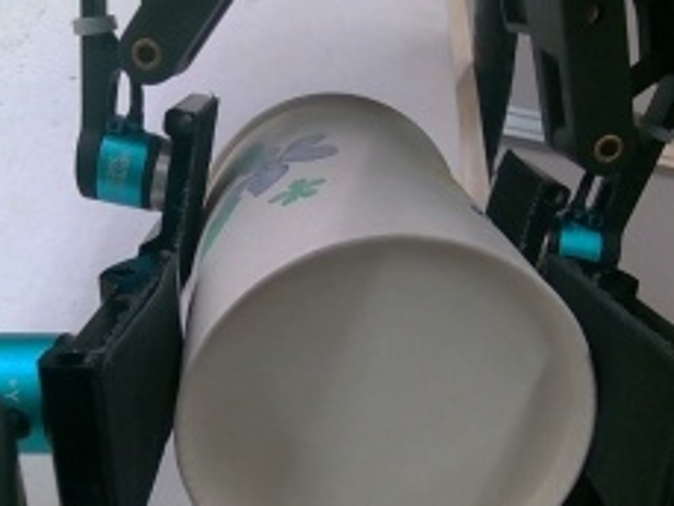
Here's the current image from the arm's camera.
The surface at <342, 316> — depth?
The distance between the lens and the surface at <342, 316> is 7.5 cm.

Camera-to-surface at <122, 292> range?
Seen from the camera, the surface at <122, 292> lies at a depth of 8.9 cm.

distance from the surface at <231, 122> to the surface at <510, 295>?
As the crow flies, the surface at <231, 122> to the surface at <510, 295> is 21.5 cm.

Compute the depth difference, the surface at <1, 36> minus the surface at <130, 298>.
The extra depth of the surface at <1, 36> over the surface at <130, 298> is 20.1 cm.

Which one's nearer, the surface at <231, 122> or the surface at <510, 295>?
Between the surface at <231, 122> and the surface at <510, 295>, the one more in the foreground is the surface at <510, 295>.

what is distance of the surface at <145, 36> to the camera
The image puts the surface at <145, 36> at a depth of 10.9 cm.

